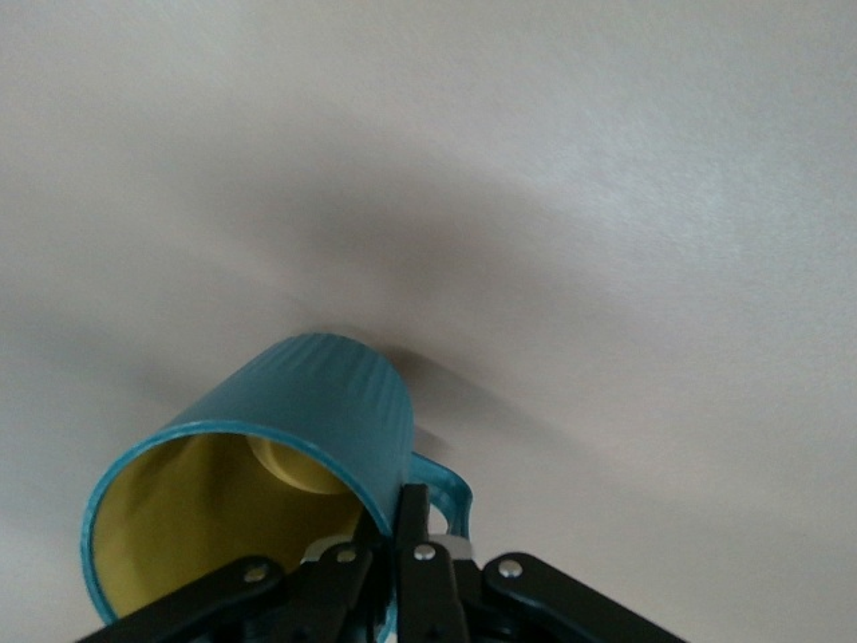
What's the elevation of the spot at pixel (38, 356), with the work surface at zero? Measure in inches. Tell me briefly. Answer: Relative to the work surface, the height of the spot at pixel (38, 356) is 0.0 inches.
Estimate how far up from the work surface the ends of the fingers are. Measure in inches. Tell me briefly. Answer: To bring its tips level with the work surface, the hand must descend 3.0 inches.
